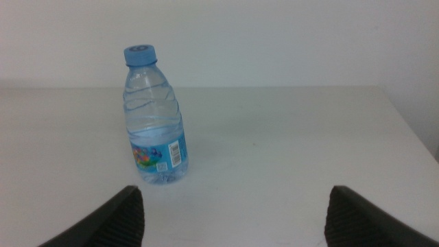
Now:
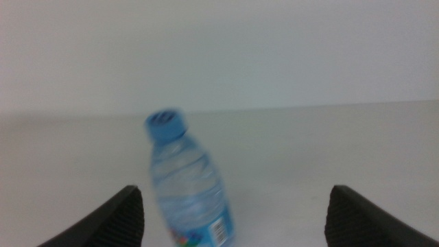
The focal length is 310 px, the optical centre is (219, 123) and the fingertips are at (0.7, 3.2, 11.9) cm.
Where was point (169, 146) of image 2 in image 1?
[141, 70]
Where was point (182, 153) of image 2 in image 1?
[152, 75]
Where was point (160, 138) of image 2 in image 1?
[136, 62]
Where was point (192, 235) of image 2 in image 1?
[153, 152]
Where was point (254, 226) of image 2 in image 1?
[204, 162]
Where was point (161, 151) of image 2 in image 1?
[135, 73]
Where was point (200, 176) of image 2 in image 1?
[164, 98]
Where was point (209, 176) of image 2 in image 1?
[172, 100]
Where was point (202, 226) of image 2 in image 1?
[162, 145]
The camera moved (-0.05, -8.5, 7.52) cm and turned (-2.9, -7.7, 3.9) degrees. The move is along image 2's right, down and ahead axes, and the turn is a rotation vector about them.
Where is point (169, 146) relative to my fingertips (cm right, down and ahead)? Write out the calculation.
Match in image 1: (141, 70)
Lens distortion: small
With the camera's turn undone = (141, 70) rotated by (2.9, 7.7, -3.9) degrees = (180, 59)
Shift in y = 59 - 146 = -87 px
Pixels from centre = 59 - 123 = -64 px
Depth = (focal length · move down - pixels from centre · move ahead) / shift = (310 · (-8.5) - (-64) · 7.52) / (-87) = (-2635 - (-481.28)) / (-87) = -2153.72 / (-87) = 24.8 cm
Right of the camera = (x - centre x) · depth / focal length = (169 - 219) · 24.8 / 310 = -4.0 cm
Down from the camera = (y - centre y) · depth / focal length = (146 - 123) · 24.8 / 310 = 1.8 cm
Offset = (right, down, depth) - fingertips = (-4.0, 1.8, 24.8) - (0.7, 3.2, 11.9) = (-4.7, -1.4, 12.9) cm
Between the fingers? no
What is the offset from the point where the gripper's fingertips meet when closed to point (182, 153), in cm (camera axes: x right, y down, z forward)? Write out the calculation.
Match in image 1: (152, 75)
Lens distortion: small
With the camera's turn undone = (152, 75) rotated by (2.9, 7.7, -3.9) degrees = (191, 63)
Shift in y = 63 - 153 = -90 px
Pixels from centre = 63 - 123 = -60 px
Depth = (focal length · move down - pixels from centre · move ahead) / shift = (310 · (-8.5) - (-60) · 7.52) / (-90) = (-2635 - (-451.2)) / (-90) = -2183.8 / (-90) = 24.3 cm
Right of the camera = (x - centre x) · depth / focal length = (182 - 219) · 24.3 / 310 = -2.9 cm
Down from the camera = (y - centre y) · depth / focal length = (153 - 123) · 24.3 / 310 = 2.4 cm
Offset = (right, down, depth) - fingertips = (-2.9, 2.4, 24.3) - (0.7, 3.2, 11.9) = (-3.6, -0.8, 12.4) cm
Between the fingers? no
